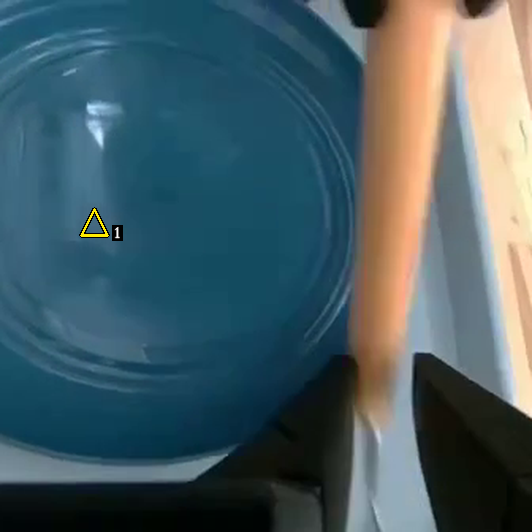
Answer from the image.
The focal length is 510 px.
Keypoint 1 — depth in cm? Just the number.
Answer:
22.8
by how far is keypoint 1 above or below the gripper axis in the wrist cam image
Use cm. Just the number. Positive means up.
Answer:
0.2
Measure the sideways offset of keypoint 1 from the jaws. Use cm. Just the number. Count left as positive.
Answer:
12.1
